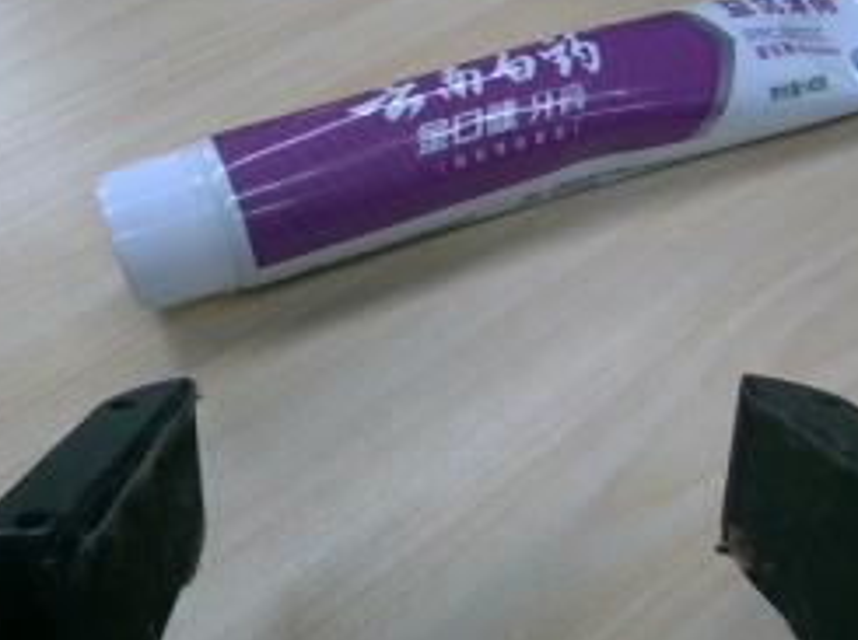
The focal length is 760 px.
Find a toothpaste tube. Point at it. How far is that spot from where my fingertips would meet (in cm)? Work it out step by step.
Where the fingertips would meet: pixel (471, 418), depth ~ 11.4 cm
Toothpaste tube: pixel (481, 138), depth ~ 14.7 cm
Ahead = object depth - fingertip depth = 14.7 - 11.4 = 3.3 cm
Right of the fingertips ~ 0.5 cm
Down from the fingertips ~ -5.2 cm
Total distance = sqrt(ahead**2 + right**2 + down**2) = sqrt(3.3**2 + 0.5**2 + (-5.2)**2) = 6.2 cm
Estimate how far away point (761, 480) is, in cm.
9.0
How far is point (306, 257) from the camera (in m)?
0.147
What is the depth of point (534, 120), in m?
0.150
